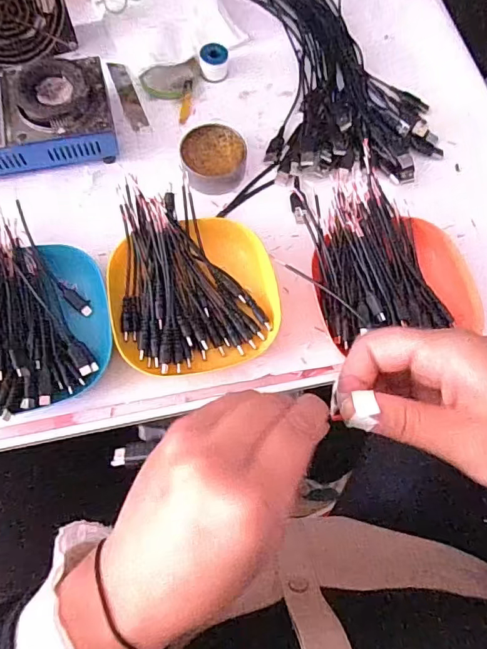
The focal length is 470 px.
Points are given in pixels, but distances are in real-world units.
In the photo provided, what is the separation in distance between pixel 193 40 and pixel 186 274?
285mm

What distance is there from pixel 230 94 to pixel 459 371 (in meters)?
0.411

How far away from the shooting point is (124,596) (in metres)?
0.198

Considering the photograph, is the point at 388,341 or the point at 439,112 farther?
the point at 439,112

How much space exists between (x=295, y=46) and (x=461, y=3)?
1.889 feet

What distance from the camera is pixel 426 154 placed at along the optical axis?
477 mm

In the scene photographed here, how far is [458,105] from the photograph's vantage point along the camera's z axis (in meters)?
0.506

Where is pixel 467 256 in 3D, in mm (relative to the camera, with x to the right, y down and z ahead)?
(216, -65, 450)

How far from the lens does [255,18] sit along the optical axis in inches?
20.86

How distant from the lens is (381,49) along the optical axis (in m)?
0.530

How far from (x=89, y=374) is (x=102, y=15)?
41.5 cm

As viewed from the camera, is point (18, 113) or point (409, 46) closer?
point (18, 113)

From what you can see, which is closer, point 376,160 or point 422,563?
point 422,563

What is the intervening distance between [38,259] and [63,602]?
0.917 ft

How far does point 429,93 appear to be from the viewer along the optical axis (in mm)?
509

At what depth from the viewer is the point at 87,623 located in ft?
0.685

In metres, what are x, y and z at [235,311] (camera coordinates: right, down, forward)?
(-0.007, -0.011, 0.403)

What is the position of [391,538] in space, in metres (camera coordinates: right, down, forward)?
(0.118, 0.171, 0.372)

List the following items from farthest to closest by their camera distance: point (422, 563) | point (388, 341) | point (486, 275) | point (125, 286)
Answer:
point (486, 275) → point (125, 286) → point (422, 563) → point (388, 341)

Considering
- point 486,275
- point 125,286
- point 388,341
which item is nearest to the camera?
point 388,341

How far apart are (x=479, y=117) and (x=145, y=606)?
547mm

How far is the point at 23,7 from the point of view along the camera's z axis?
18.06 inches

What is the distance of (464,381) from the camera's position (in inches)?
8.39
